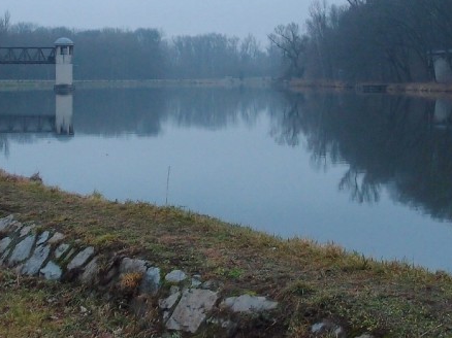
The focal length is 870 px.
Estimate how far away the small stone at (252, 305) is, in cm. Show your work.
Opposite edges: (221, 304), (277, 304)
Physical size ≈ 41.3 cm
Size in the image = 277 − 221 = 56 px
Depth = focal length × physical size / size in the image = 870 × 41.3 / 56 = 641.6 cm
